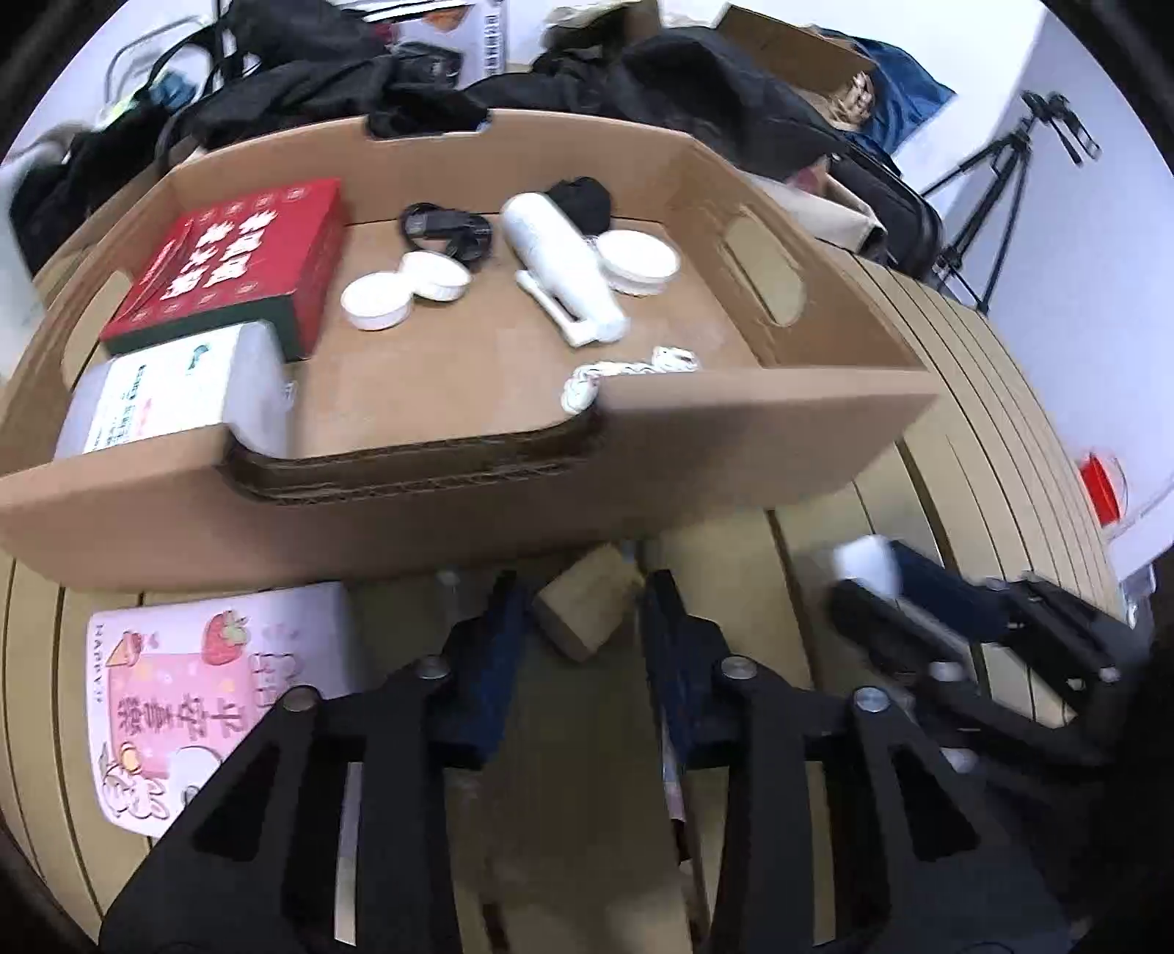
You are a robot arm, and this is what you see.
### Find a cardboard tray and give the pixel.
x=470, y=507

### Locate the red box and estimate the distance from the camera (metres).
x=228, y=265, 0.132 m

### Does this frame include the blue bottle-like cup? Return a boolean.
false

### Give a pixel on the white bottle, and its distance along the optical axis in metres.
x=562, y=265, 0.179 m

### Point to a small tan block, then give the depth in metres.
x=588, y=613, 0.118 m

